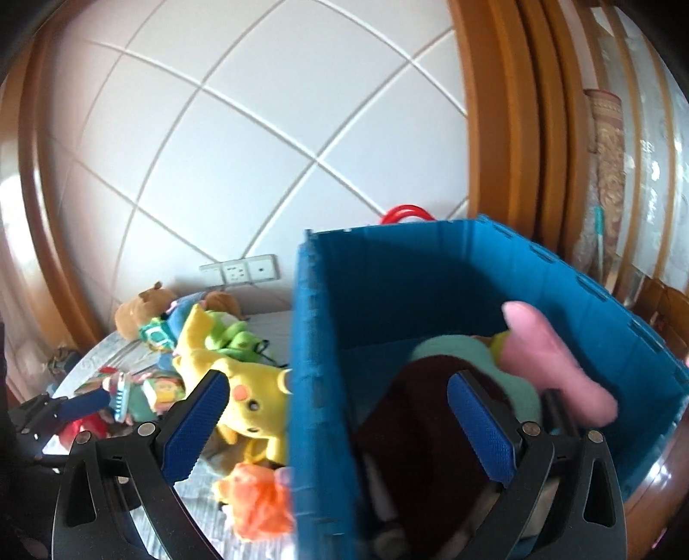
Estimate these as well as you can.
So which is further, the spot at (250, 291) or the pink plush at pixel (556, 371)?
the spot at (250, 291)

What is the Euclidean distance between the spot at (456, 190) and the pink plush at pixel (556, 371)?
64.3 centimetres

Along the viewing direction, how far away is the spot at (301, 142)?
62.8 centimetres

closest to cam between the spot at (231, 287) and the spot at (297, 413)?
the spot at (297, 413)

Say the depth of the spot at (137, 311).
66.0 centimetres

